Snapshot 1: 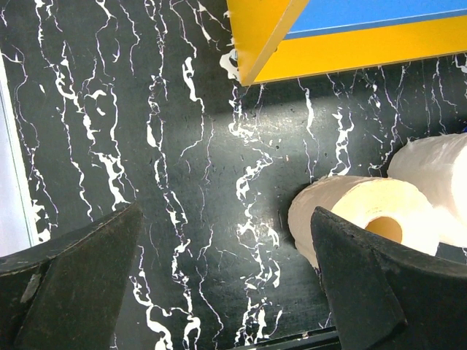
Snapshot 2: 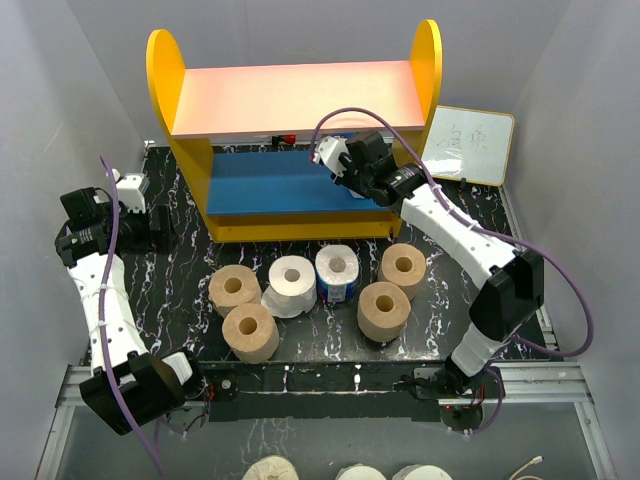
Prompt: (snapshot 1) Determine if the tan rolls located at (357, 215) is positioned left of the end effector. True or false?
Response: false

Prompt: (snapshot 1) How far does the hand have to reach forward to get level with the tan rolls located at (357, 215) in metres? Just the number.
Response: 0.059

